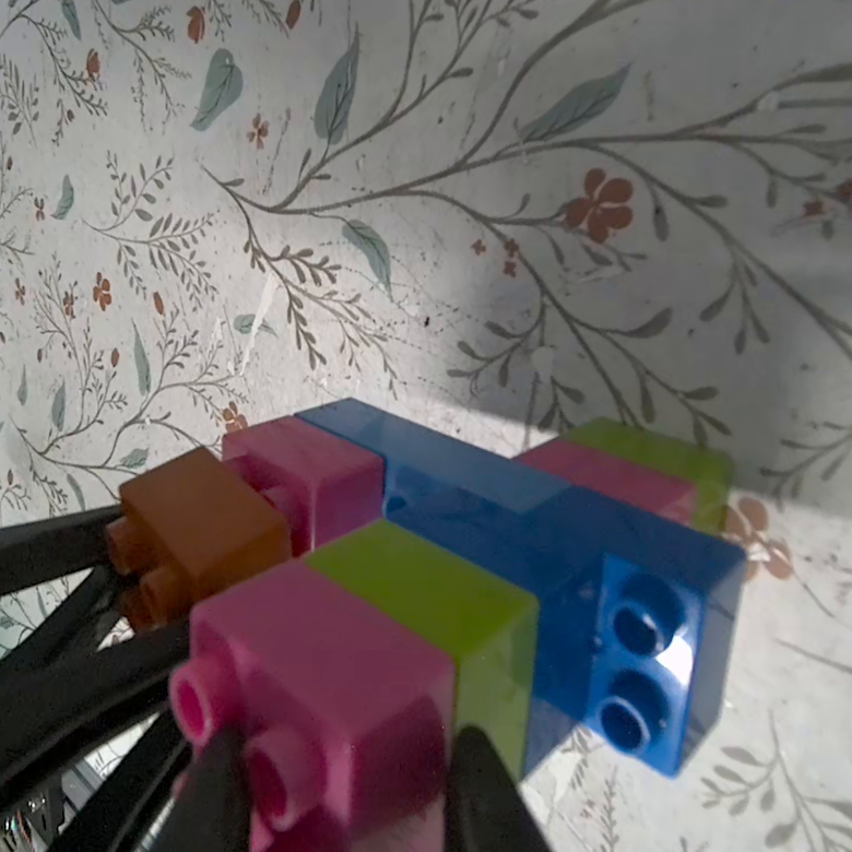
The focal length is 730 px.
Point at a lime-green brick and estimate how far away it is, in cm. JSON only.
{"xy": [663, 454], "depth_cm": 15.9}
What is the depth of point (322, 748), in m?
0.08
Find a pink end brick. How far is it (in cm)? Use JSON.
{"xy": [335, 691], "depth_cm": 8.6}
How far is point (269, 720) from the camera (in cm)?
8.9
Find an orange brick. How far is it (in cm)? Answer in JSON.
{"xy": [197, 536], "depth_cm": 13.1}
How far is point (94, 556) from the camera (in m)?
0.14
